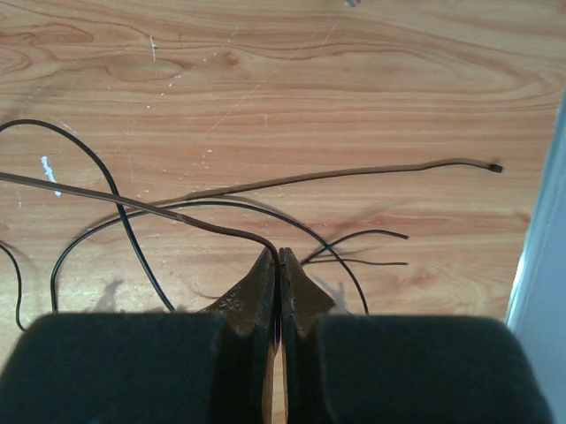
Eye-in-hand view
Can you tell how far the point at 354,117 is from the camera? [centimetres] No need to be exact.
24
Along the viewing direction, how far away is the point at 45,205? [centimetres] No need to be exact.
22
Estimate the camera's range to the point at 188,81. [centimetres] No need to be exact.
22
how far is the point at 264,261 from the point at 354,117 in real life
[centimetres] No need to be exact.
16
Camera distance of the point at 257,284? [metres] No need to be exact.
0.10
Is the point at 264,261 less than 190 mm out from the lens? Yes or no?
Yes
